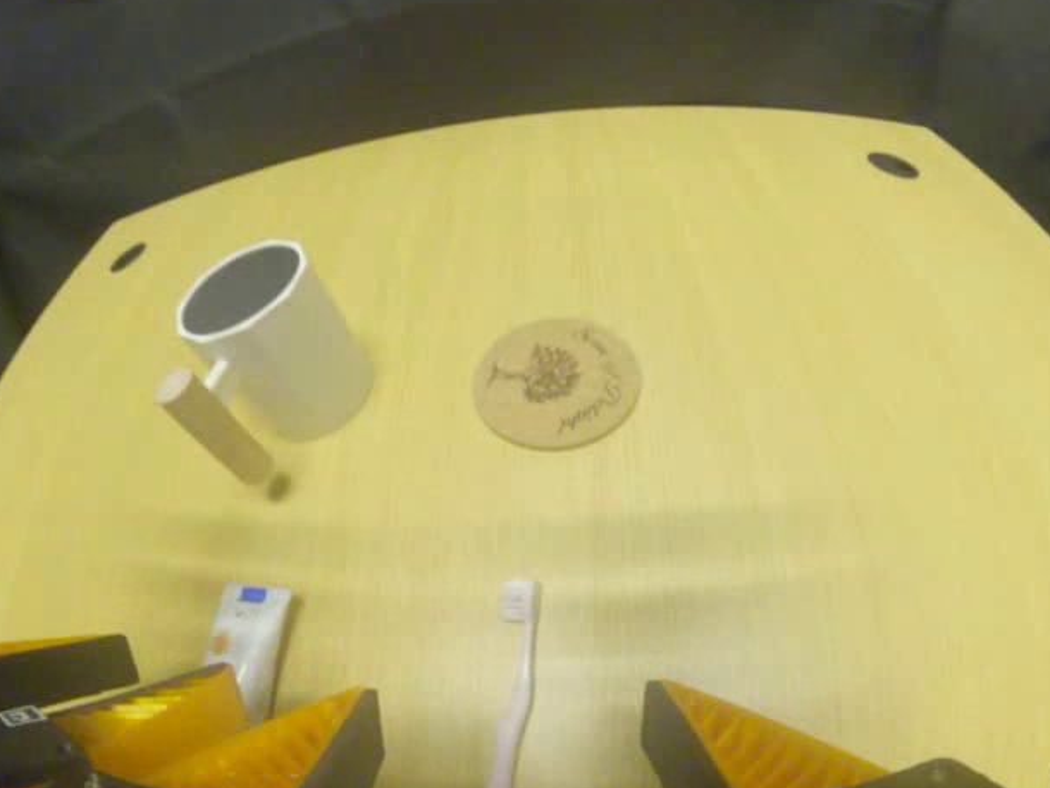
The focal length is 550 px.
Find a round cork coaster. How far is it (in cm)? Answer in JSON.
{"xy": [560, 372], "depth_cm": 28.6}
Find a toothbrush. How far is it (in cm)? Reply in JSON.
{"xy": [522, 596], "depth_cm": 22.4}
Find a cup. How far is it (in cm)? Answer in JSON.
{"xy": [262, 324], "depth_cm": 21.9}
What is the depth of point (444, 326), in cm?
32.6
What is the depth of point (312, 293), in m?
0.239
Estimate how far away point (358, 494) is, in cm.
26.9
